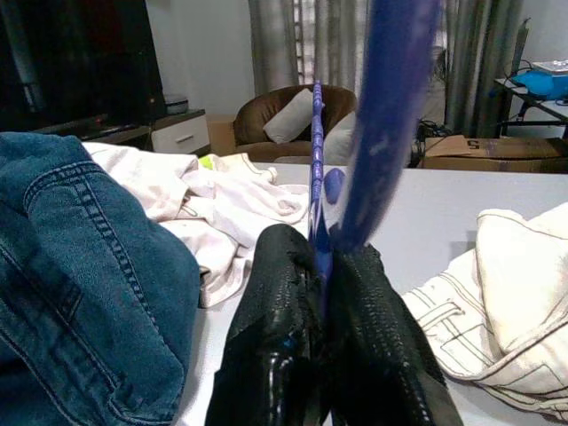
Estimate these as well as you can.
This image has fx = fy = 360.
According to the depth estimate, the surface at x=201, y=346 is 11 in from the camera.
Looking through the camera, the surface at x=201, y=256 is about 14 in away.
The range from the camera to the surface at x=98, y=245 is 10 in.
